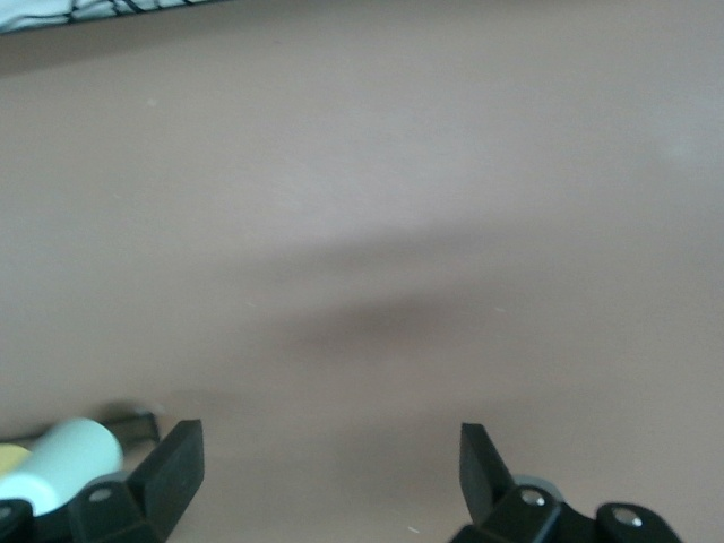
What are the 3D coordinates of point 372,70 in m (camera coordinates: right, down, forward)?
(0.008, -0.216, 0.466)

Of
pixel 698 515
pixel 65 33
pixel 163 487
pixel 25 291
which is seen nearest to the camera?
pixel 163 487

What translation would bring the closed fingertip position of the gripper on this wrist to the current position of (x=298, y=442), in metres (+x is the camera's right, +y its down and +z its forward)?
(-0.070, 0.145, 0.363)

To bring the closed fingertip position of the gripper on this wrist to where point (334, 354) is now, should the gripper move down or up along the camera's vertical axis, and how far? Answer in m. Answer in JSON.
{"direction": "down", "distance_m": 0.035}

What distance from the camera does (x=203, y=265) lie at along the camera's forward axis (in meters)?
0.495

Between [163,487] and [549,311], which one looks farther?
[549,311]

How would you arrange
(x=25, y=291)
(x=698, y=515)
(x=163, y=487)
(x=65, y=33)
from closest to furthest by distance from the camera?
1. (x=163, y=487)
2. (x=65, y=33)
3. (x=25, y=291)
4. (x=698, y=515)

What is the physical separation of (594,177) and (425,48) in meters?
0.233

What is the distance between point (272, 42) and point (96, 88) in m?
0.196

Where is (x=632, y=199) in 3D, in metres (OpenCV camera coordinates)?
(0.300, -0.083, 0.487)

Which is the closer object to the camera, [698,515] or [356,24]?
[356,24]

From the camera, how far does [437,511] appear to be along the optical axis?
540 mm

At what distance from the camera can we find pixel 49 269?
19.50 inches

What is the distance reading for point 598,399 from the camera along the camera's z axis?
52.0 centimetres

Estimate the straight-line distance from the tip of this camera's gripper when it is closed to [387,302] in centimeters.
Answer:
34.2

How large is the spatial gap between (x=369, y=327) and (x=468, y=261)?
0.136 meters

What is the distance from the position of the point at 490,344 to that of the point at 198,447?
0.416 m

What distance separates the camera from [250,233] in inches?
19.31

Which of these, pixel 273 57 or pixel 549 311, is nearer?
pixel 273 57

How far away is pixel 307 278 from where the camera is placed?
0.498 m

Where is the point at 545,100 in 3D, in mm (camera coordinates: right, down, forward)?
(196, -188, 471)

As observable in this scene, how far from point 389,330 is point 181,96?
345 mm

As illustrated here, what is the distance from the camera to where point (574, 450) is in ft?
1.736

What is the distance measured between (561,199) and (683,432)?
1.066 feet

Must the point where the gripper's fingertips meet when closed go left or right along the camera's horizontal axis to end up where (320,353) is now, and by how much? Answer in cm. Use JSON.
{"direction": "left", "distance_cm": 4.1}

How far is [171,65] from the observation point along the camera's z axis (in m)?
0.464

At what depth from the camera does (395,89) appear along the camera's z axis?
468 mm
